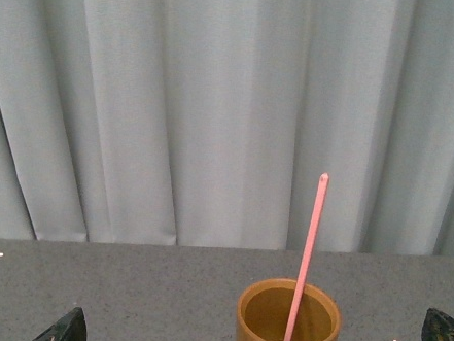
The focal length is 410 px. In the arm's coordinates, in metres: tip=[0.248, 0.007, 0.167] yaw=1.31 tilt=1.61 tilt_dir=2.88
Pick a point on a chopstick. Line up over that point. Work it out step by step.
Chopstick: pixel (307, 253)
Spot straight below the gripper: below the picture
Error right in the picture ~ 0.066 m
Error up in the picture ~ 0.214 m
Picture right, in the arm's axes = (cos(yaw), sin(yaw)) = (cos(1.31), sin(1.31)) = (0.258, 0.966)
Picture up, in the arm's axes = (-sin(yaw), cos(yaw)) = (-0.966, 0.258)
Move = error right * picture right + error up * picture up = 0.066 * (0.258, 0.966) + 0.214 * (-0.966, 0.258) = (-0.190, 0.119) m
New position = tip + move = (0.248, 0.007) + (-0.190, 0.119) = (0.058, 0.126) m
Length of the move = sqrt((-0.190)**2 + 0.119**2) = 0.224 m
Lined up before the move (within 0.02 m)? 0.224 >= 0.02, so no
